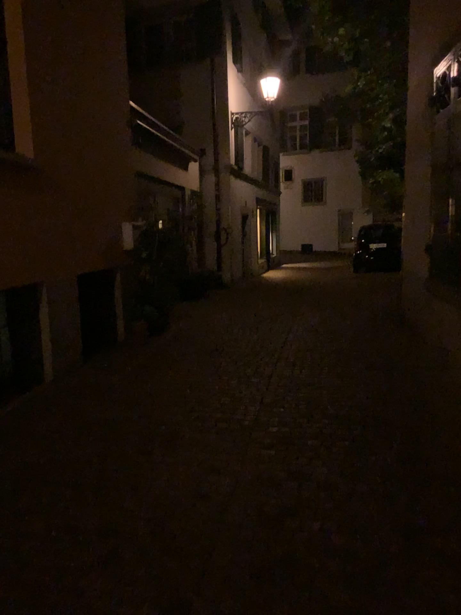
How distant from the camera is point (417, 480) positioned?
2924 mm

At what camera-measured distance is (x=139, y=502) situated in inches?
109

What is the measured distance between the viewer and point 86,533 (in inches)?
98.7

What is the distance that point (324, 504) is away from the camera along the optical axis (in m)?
2.73

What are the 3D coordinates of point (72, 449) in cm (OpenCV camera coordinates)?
(-106, 99, 342)

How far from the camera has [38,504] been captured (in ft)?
9.07

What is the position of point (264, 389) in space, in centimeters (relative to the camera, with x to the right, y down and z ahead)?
(32, 81, 468)

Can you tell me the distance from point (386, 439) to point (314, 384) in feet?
4.35

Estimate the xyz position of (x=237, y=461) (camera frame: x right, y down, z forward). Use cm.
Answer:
(5, 102, 325)

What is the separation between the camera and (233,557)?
233 cm

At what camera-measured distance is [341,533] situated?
2471mm

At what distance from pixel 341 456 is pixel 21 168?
3432 mm

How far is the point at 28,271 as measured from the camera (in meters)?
4.50

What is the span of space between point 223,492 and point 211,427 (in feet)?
3.03

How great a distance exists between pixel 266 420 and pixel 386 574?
181cm

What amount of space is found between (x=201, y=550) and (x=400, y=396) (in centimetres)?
254

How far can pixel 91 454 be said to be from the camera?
3.35m
